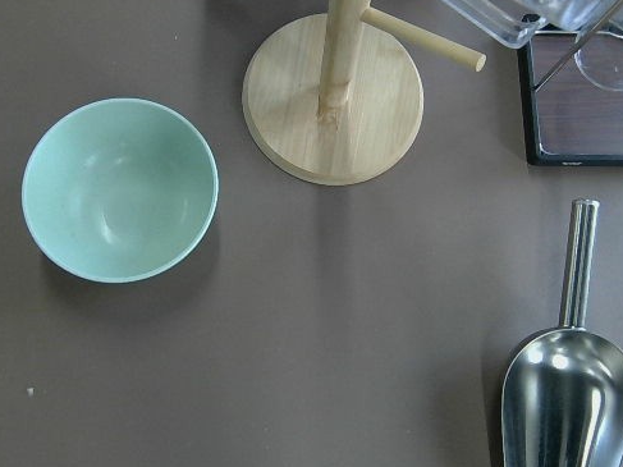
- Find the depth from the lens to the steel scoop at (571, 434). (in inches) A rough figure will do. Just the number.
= 17
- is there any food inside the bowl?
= no, the bowl is empty.
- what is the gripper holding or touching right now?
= no gripper can be clearly made out in the photo, so nothing is plainly being held or touched.
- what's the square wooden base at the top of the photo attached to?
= the wooden base is actually round, and it's attached to an upright wooden post.
